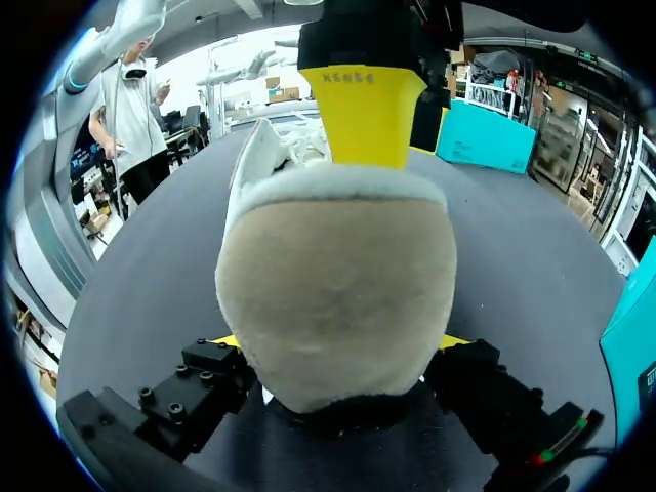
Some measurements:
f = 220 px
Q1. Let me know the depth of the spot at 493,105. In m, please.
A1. 2.083 m, roughly.

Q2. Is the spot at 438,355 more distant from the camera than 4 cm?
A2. yes

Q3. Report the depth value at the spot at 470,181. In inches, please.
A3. Approximately 12.7 in.

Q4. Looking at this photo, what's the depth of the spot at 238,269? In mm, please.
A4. Roughly 48 mm from the viewpoint.

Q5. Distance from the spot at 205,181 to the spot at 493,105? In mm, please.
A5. Straight line: 3759 mm.

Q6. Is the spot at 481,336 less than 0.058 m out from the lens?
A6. no

